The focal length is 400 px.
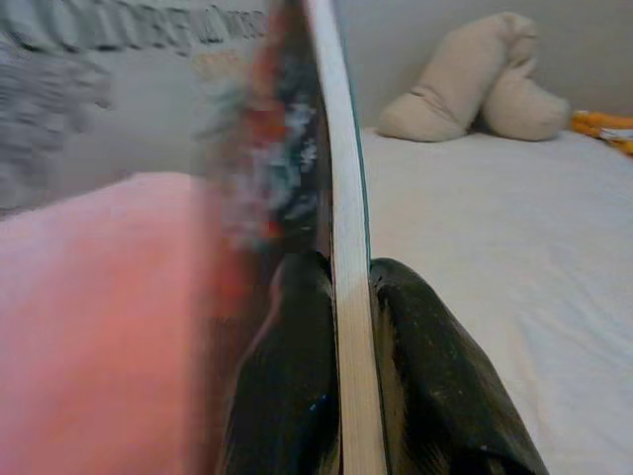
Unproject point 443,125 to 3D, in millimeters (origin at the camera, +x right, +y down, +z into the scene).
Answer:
(333, -280, 1012)

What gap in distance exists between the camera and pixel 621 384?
1.321ft

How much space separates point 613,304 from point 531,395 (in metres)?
0.214

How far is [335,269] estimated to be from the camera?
0.089 m

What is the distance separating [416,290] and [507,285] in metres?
0.538

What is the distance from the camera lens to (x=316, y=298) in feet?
0.250

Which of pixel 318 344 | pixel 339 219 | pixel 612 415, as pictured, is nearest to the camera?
pixel 318 344

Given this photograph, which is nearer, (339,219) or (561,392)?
(339,219)

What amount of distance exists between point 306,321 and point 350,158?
4.9 centimetres

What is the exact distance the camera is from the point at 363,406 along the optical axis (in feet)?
0.240

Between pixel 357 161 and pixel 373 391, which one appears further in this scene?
pixel 357 161

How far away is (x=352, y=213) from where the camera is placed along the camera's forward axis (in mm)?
96

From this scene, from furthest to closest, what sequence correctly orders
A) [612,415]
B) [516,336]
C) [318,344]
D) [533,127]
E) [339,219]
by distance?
[533,127] > [516,336] > [612,415] > [339,219] > [318,344]

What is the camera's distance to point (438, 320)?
6.9 centimetres

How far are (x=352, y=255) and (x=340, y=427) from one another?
0.036 m

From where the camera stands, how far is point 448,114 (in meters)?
1.006

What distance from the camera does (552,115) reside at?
0.958 metres

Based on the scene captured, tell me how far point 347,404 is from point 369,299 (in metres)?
0.021

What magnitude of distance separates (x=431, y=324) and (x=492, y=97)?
1085 mm

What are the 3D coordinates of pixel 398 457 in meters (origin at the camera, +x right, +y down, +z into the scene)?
(0.014, 0.037, 0.066)

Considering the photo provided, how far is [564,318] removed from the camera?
491 millimetres

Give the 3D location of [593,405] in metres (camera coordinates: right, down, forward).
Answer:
(0.273, 0.165, 0.384)

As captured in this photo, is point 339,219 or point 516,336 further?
point 516,336
